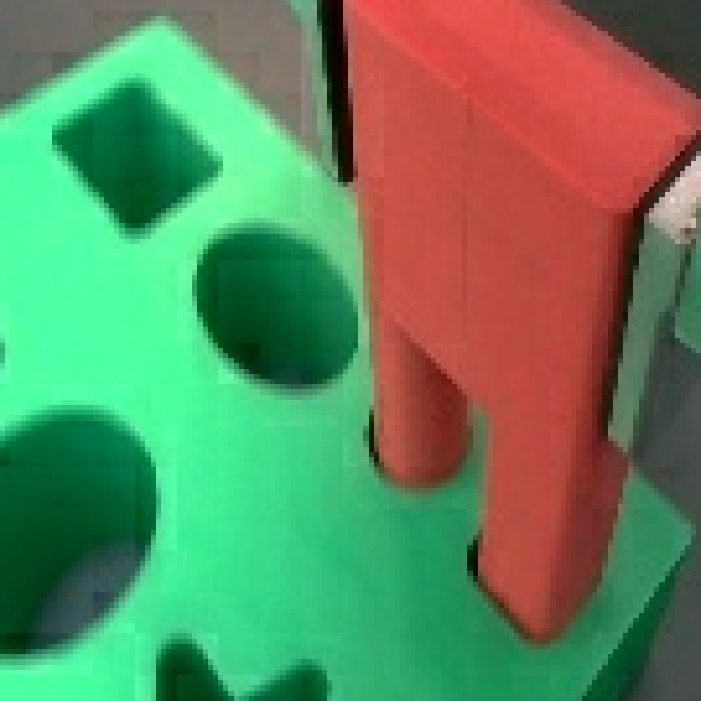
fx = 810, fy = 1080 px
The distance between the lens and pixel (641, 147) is 108 mm.
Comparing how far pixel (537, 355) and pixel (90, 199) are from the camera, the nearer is pixel (537, 355).
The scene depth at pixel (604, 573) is 182 mm.
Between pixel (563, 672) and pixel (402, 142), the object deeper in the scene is pixel (563, 672).
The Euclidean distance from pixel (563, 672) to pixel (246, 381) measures 99 mm.
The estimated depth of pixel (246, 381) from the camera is 219 mm.
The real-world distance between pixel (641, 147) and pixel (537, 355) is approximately 32 mm.
